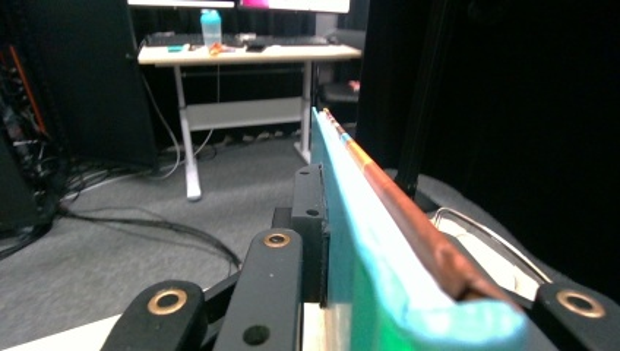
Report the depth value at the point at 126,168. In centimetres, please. Estimated at 190.0 cm.
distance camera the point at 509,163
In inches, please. 50.3 in, roughly.
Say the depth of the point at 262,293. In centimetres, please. Around 6.0 cm.
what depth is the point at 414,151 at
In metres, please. I'd say 1.580 m.
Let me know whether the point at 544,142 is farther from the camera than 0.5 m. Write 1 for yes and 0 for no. 1
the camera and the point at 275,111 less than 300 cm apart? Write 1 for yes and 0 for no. 1
